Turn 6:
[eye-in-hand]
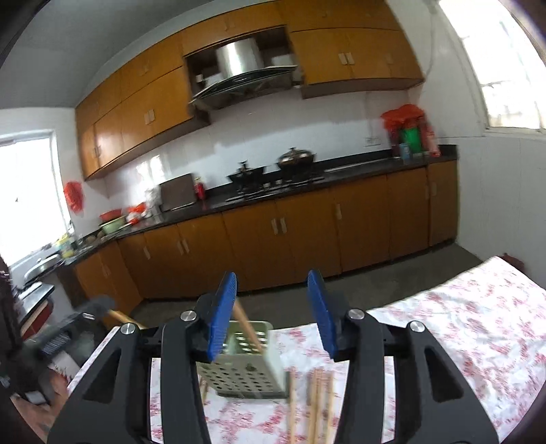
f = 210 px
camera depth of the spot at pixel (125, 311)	146 centimeters
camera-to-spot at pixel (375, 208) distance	136 centimeters
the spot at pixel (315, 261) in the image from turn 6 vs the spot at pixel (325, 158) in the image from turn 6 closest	The spot at pixel (315, 261) in the image from turn 6
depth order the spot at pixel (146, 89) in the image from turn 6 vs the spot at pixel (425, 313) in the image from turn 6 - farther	The spot at pixel (146, 89) in the image from turn 6
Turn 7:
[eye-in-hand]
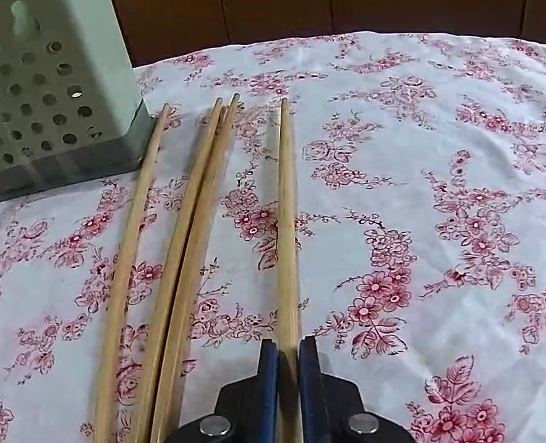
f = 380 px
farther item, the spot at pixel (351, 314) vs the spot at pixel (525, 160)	The spot at pixel (525, 160)
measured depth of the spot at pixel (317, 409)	8 centimeters
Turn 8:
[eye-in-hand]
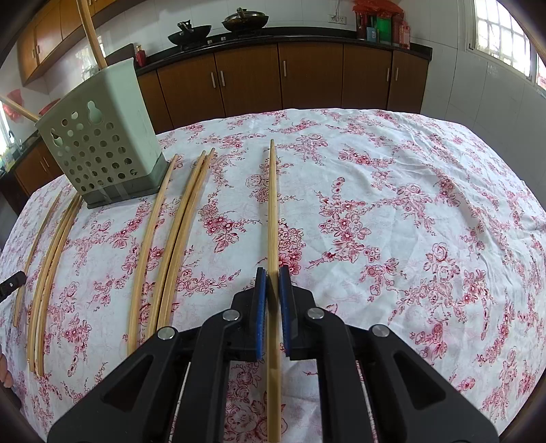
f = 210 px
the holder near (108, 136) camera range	14 centimeters
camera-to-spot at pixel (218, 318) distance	7 centimeters
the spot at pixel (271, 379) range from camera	9 centimeters
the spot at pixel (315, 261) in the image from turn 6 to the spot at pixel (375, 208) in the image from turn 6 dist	58 centimeters
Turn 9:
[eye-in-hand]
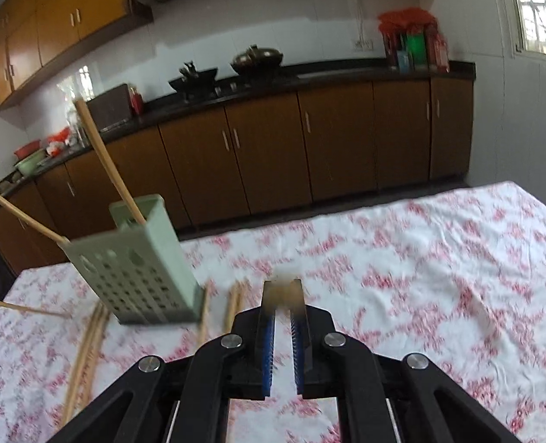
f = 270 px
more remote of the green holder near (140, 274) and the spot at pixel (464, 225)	The spot at pixel (464, 225)
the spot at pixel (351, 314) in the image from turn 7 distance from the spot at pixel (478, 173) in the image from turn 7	11 centimeters
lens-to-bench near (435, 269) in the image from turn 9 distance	29 centimeters
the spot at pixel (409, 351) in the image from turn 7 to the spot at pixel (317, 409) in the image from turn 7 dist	6 centimeters
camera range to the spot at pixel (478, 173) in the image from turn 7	18 centimeters
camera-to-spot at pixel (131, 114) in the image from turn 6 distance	145 centimeters
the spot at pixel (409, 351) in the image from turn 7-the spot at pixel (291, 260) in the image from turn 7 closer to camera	The spot at pixel (409, 351) in the image from turn 7
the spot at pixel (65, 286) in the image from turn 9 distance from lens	39 centimeters
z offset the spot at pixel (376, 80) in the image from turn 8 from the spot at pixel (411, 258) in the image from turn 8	96 centimeters
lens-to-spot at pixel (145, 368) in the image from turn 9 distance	6 centimeters
